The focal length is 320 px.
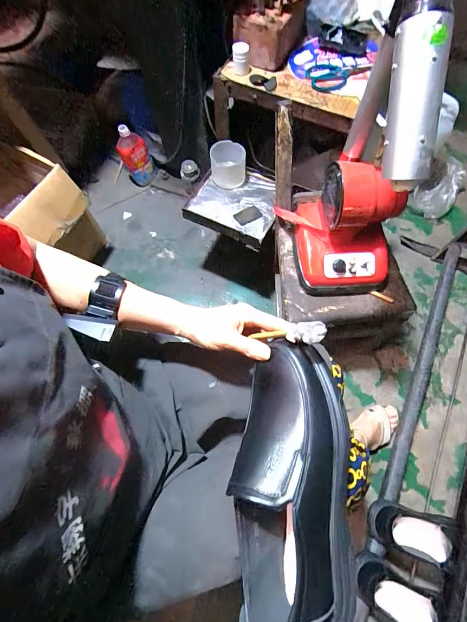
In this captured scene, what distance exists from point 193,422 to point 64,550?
20.8 centimetres

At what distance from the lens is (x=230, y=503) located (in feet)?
1.249

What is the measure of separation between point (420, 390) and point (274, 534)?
592 mm

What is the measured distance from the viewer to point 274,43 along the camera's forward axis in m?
0.645

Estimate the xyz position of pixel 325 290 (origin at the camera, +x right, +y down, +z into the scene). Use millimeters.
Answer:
(198, -45, 666)

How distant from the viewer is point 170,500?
40.0 cm

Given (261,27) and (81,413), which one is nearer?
(81,413)

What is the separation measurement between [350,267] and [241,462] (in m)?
0.457

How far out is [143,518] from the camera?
15.45 inches

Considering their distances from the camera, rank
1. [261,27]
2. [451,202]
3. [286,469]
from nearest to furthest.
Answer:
[286,469], [261,27], [451,202]

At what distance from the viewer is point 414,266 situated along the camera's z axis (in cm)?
99.3

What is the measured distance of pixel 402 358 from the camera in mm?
908

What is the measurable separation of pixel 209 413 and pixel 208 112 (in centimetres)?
79.8

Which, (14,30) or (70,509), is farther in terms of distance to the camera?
(14,30)

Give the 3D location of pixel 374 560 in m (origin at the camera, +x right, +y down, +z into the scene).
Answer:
(0.290, 0.512, 0.649)

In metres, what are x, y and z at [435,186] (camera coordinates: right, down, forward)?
(0.672, -0.413, 1.004)

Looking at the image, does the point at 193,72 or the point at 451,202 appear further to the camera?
the point at 451,202

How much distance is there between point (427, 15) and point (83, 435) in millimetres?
537

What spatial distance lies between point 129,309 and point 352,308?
473mm

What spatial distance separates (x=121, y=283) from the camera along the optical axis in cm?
41.0

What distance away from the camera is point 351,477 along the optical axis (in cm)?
37.9

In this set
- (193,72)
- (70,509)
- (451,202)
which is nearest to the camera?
(70,509)

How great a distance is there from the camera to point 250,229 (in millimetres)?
762
